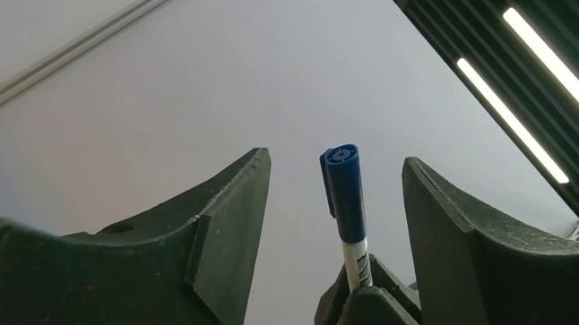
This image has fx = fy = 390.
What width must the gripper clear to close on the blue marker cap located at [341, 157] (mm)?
Around 11 millimetres
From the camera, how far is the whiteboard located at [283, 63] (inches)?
Around 35.2 inches
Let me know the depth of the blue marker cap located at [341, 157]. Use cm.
Around 12.3 centimetres
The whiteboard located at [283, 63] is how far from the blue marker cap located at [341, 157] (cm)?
Around 79.1 centimetres
